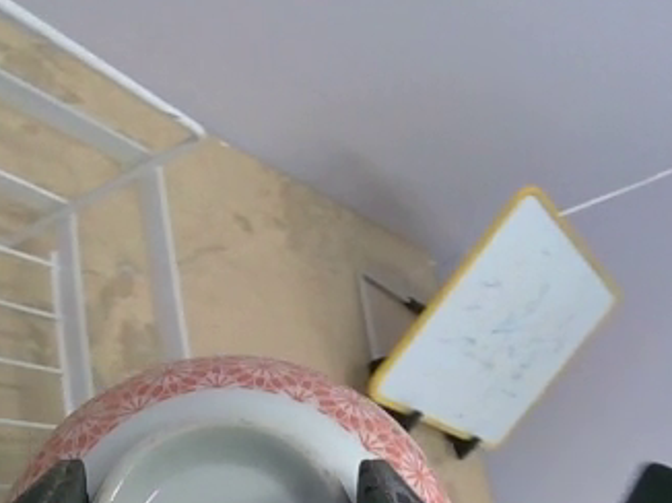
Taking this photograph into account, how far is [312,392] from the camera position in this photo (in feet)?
0.545

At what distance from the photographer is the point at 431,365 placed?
26.98 inches

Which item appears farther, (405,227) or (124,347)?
(405,227)

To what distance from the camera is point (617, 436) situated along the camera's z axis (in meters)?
0.869

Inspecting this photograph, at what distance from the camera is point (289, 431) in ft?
0.497

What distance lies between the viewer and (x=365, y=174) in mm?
768

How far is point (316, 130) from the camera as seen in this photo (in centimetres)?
67.9

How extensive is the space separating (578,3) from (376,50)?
14.8cm

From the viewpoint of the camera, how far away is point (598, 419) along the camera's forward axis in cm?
88.3

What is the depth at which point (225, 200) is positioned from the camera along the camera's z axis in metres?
0.612

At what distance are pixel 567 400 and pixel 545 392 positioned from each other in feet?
0.088

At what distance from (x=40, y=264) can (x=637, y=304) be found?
688 millimetres

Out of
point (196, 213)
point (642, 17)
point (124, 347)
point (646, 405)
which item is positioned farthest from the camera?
point (646, 405)

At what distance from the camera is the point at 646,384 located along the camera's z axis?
2.857 ft

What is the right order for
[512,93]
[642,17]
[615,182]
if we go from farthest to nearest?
[615,182], [512,93], [642,17]

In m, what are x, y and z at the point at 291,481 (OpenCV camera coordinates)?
(-0.008, 0.041, 0.138)

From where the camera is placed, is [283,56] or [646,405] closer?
[283,56]

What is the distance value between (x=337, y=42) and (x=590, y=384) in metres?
0.516

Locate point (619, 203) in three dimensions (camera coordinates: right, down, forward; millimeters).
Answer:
(319, -52, 944)

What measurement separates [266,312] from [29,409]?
25.2 cm

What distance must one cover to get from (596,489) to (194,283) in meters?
0.552

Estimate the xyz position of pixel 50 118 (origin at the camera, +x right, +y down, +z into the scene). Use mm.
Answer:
(-111, -51, 310)

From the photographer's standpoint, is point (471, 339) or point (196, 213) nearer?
point (196, 213)
